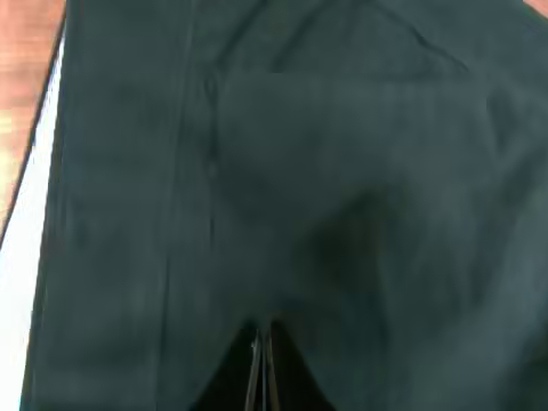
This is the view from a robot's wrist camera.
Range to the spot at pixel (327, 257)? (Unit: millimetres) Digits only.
156
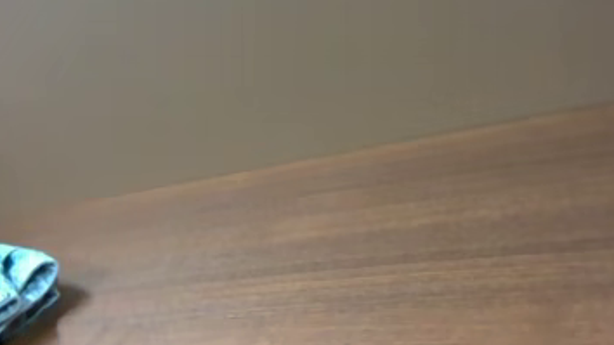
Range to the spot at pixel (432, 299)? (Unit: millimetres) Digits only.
390
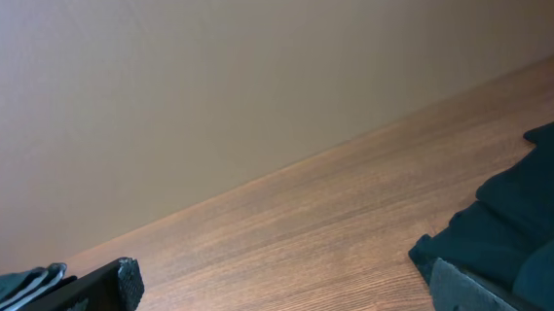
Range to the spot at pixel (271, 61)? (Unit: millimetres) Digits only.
550
